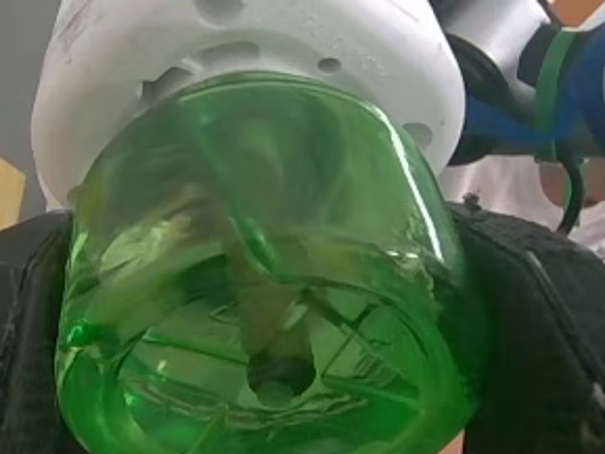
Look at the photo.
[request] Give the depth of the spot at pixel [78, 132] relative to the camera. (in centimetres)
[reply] Its depth is about 10.2 cm.
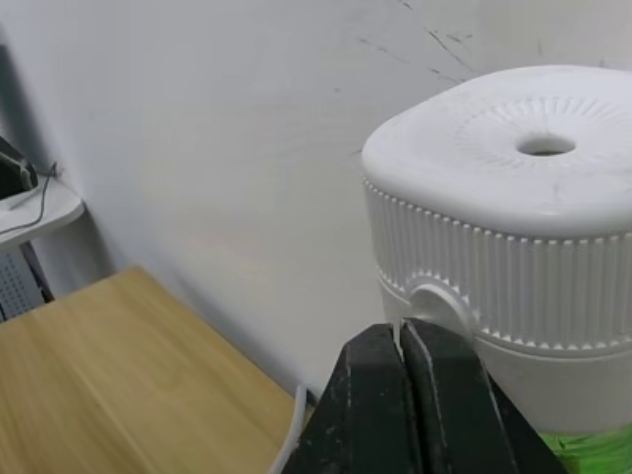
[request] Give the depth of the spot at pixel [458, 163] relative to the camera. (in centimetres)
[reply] Its depth is about 9.6 cm.
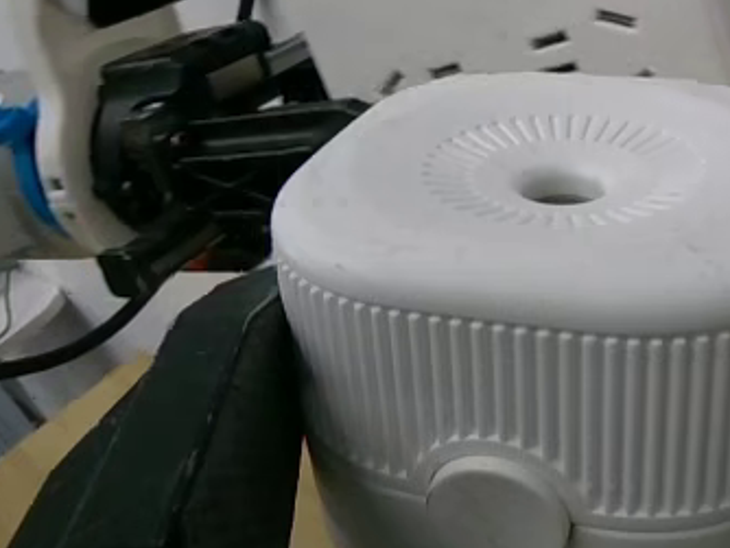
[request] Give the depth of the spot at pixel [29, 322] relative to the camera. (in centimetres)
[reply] Its depth is about 89.6 cm.
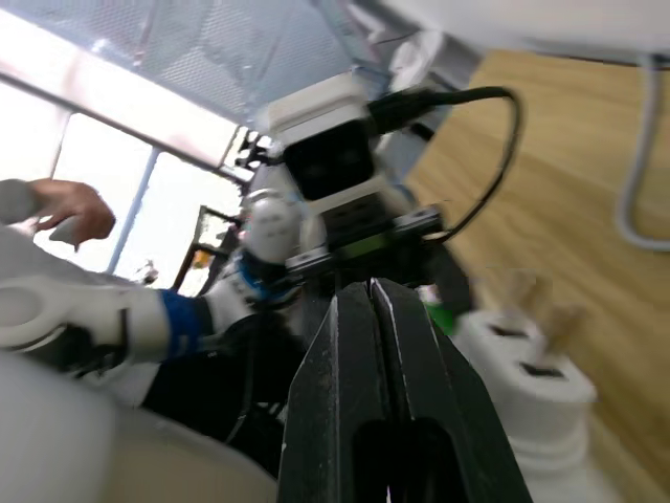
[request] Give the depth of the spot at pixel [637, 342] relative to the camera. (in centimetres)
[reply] Its depth is about 27.6 cm.
